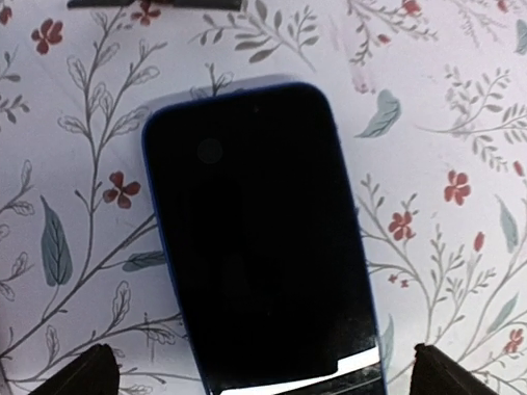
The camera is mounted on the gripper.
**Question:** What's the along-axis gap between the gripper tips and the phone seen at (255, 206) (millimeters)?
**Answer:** 47mm

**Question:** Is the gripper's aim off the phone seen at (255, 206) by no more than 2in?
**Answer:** yes

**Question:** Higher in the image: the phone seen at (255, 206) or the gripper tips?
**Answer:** the phone seen at (255, 206)

